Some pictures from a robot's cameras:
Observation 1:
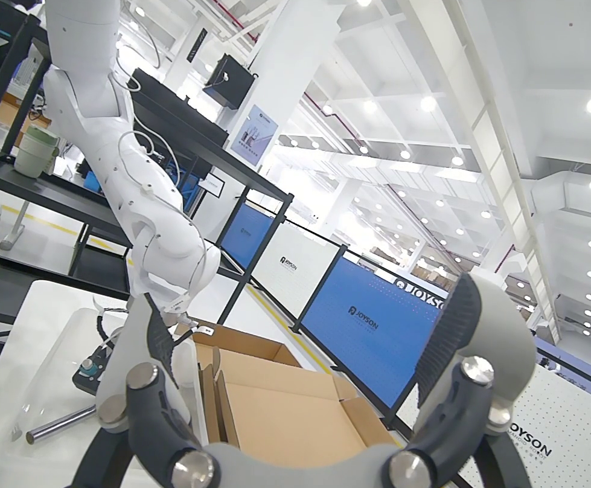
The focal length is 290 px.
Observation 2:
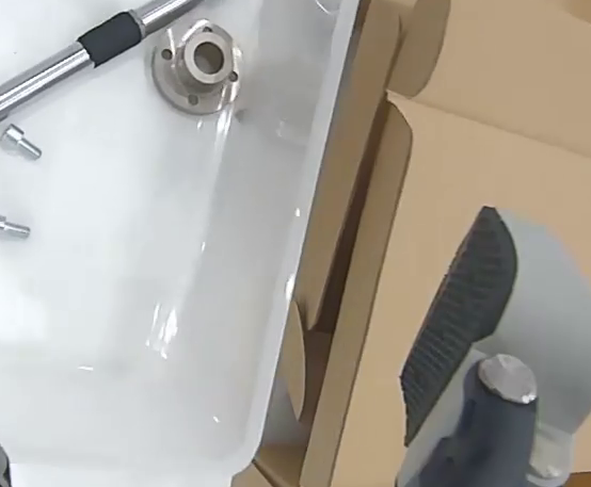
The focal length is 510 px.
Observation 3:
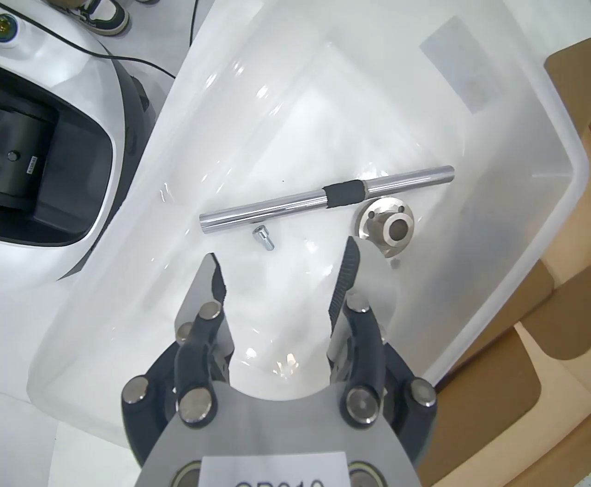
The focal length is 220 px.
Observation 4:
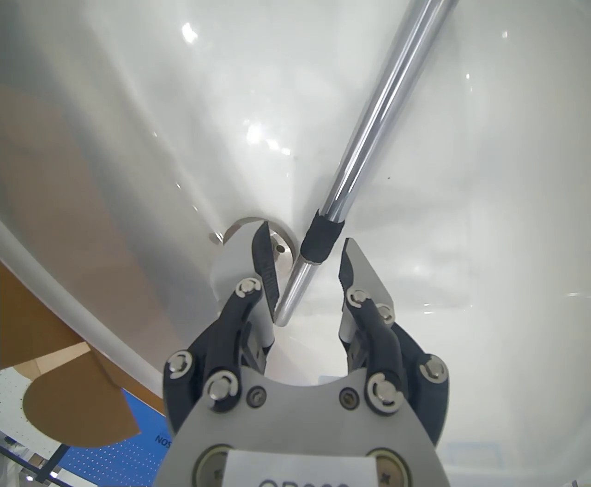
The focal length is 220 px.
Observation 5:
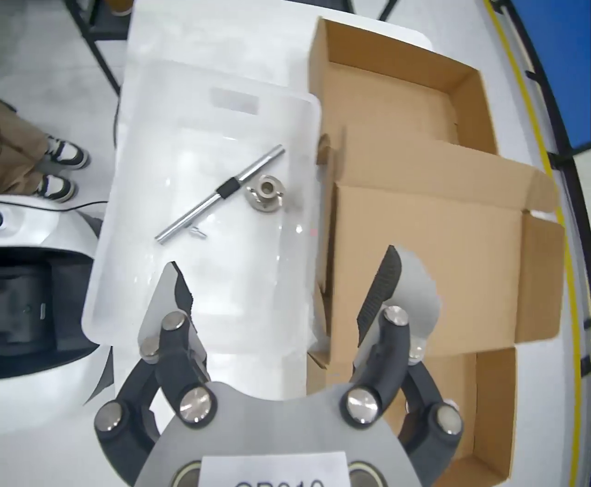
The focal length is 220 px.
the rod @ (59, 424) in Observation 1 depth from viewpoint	34 cm.
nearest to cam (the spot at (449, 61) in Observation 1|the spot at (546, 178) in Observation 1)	The spot at (449, 61) in Observation 1.
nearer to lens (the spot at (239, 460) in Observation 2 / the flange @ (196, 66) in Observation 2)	The spot at (239, 460) in Observation 2.
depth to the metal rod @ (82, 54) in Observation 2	26 cm.
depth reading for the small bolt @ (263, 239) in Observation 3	20 cm.
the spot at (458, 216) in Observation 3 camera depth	17 cm.
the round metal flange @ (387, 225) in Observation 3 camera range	18 cm.
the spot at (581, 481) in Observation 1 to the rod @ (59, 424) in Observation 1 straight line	209 cm.
